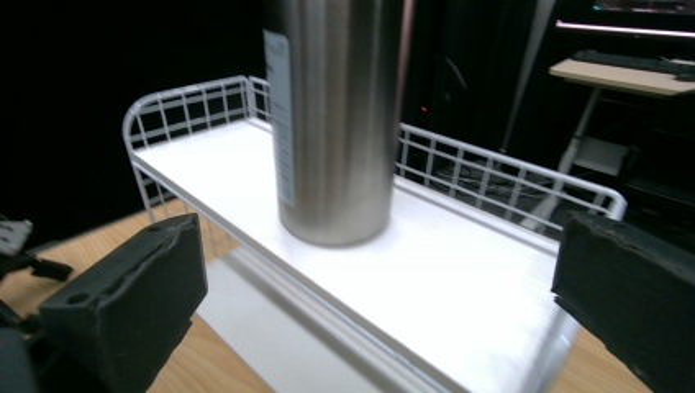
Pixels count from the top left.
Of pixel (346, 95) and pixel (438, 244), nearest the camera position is pixel (346, 95).
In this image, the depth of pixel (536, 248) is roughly 254 mm.
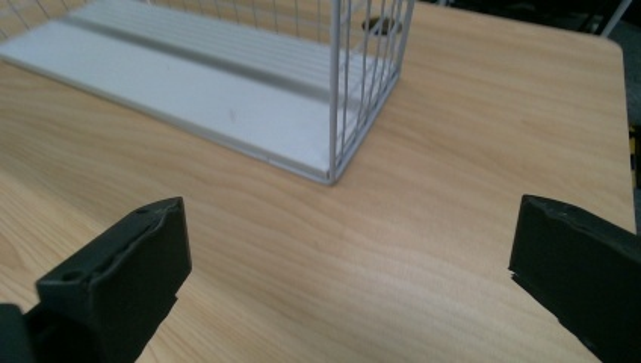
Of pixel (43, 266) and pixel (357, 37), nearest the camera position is pixel (43, 266).
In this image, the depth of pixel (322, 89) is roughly 315 mm.
